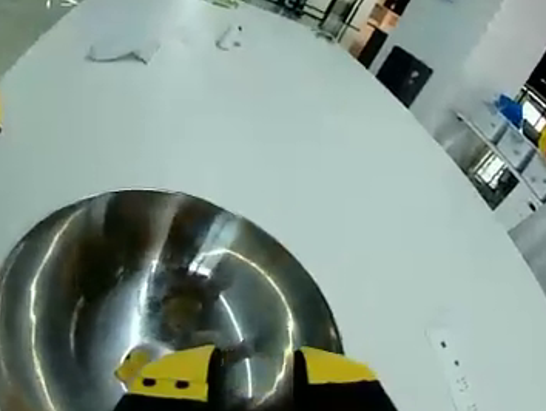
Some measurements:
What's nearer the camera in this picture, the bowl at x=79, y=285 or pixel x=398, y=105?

That would be the bowl at x=79, y=285.

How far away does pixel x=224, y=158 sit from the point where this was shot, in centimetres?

Its depth is about 42.2 cm.

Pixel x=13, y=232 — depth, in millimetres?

I'd estimate 215 mm.

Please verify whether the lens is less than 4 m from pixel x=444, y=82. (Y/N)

Y

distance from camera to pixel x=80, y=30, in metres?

Somewhere near 0.522 m.

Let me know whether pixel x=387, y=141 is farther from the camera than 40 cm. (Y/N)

Y

